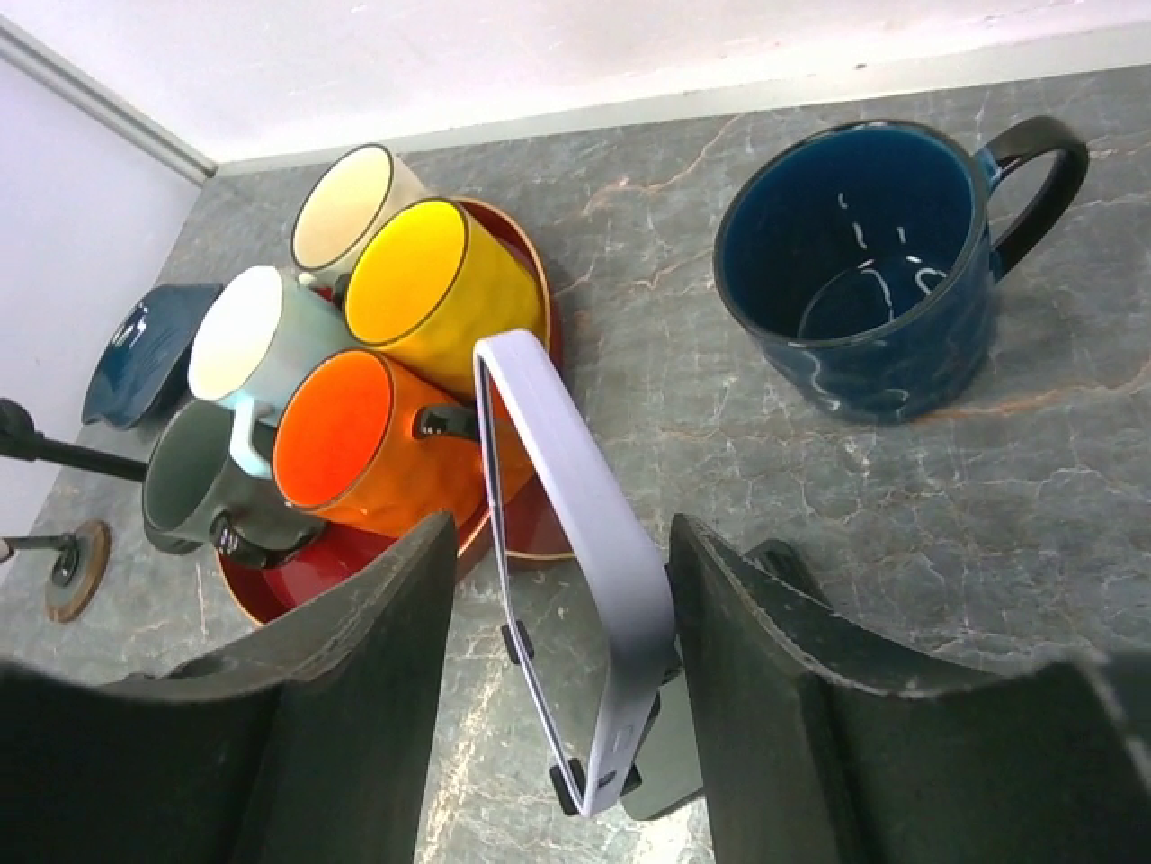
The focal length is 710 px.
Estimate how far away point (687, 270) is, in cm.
37.6
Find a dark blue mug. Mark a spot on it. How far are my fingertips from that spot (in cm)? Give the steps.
Where the fingertips would meet: at (562, 532), depth ~ 14.9 cm
Dark blue mug: at (860, 265), depth ~ 29.9 cm
Ahead = object depth - fingertip depth = 29.9 - 14.9 = 15.0 cm
Right of the fingertips ~ 12.5 cm
Down from the fingertips ~ -9.3 cm
Straight-line distance = sqrt(ahead**2 + right**2 + down**2) = sqrt(15.0**2 + 12.5**2 + (-9.3)**2) = 21.6 cm
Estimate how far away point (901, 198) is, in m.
0.25
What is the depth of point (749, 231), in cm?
26.9
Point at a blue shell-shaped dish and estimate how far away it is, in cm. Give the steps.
Location: (137, 382)
Edges: (123, 427), (173, 285)
Apparent span = sqrt((173 - 123)**2 + (427 - 285)**2) = 151 px
Real span ~ 14.5 cm
Depth = focal length * real span / apparent span = 710 * 14.5 / 151 = 68.2 cm
